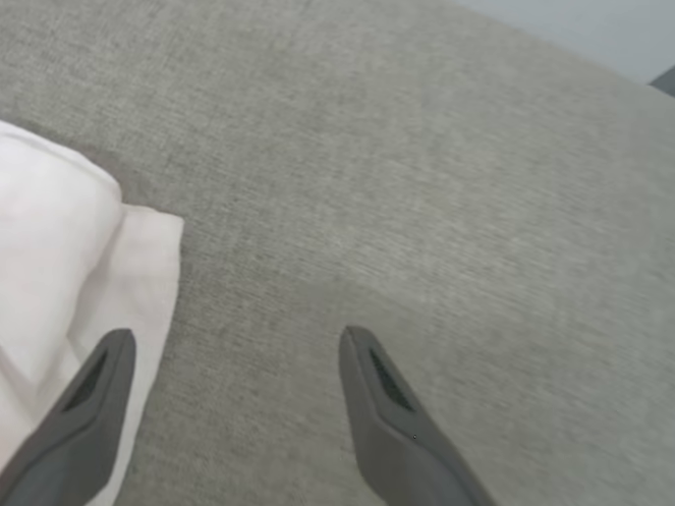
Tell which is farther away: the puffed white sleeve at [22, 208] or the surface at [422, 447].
The puffed white sleeve at [22, 208] is further.
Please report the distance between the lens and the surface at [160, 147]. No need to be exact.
Estimated at 0.16 m.
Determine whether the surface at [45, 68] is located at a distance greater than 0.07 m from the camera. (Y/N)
Y.
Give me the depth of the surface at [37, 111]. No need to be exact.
0.16 m or so.
